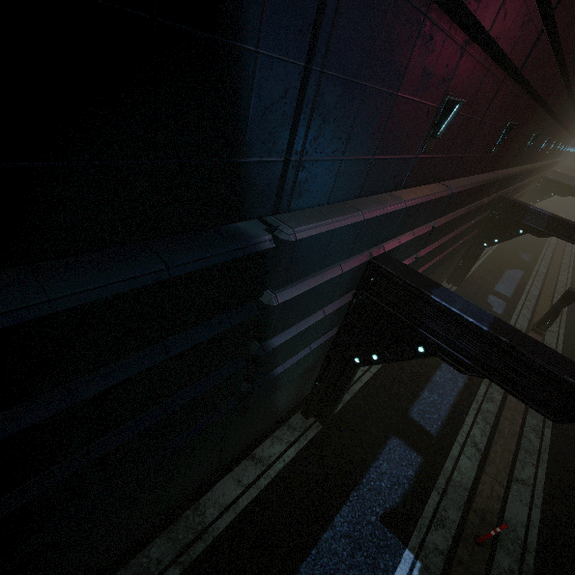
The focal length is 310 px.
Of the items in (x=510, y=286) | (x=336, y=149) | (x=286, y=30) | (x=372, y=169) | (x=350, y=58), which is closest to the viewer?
(x=286, y=30)

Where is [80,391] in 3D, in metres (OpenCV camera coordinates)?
(-1.62, 0.82, 2.48)

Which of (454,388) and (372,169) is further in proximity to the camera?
(454,388)

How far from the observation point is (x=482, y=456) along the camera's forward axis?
8608mm

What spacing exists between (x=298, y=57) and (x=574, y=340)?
19062 mm

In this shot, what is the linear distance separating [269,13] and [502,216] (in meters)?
15.5

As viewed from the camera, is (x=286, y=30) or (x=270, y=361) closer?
(x=286, y=30)

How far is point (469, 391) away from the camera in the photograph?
34.2ft

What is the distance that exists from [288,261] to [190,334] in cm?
132

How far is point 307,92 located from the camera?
264 centimetres

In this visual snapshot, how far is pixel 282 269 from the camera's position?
3.60m

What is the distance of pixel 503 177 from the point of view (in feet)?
38.1

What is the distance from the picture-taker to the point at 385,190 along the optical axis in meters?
4.94

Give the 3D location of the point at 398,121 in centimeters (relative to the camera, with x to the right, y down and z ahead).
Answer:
(148, -221, 402)

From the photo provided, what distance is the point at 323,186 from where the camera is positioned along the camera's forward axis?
11.8 feet

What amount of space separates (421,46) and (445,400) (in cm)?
971

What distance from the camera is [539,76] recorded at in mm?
7214

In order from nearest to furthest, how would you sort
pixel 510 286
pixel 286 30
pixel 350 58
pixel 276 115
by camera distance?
pixel 286 30
pixel 276 115
pixel 350 58
pixel 510 286

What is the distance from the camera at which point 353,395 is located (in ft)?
30.2

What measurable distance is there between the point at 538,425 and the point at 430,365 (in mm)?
3593

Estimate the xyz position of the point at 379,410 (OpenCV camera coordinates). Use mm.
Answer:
(2670, 3548, 9012)

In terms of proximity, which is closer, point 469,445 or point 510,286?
point 469,445

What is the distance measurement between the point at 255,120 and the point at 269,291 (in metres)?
2.09
